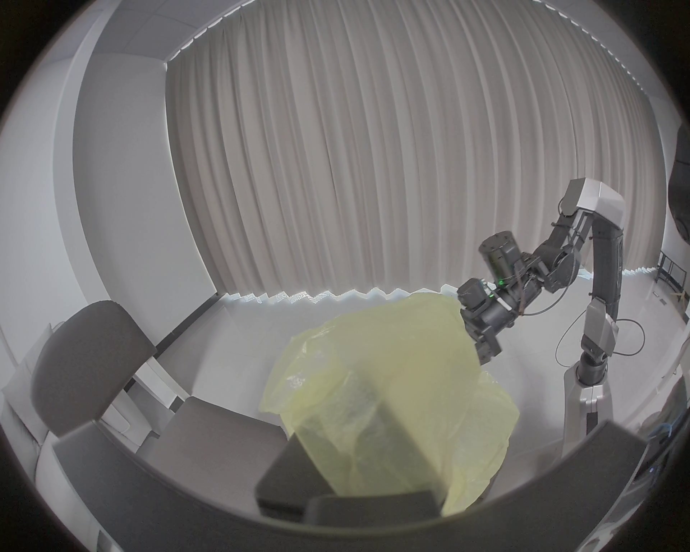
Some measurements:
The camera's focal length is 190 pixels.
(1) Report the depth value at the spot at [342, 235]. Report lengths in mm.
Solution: about 1372 mm
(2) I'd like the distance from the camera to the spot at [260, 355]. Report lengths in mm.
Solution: about 1101 mm
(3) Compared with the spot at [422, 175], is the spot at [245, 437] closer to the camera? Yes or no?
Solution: yes
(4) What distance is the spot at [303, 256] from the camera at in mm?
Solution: about 1443 mm
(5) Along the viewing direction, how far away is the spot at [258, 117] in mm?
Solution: about 1031 mm
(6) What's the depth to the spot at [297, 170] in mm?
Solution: about 1197 mm
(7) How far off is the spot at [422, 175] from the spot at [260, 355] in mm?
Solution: about 1558 mm
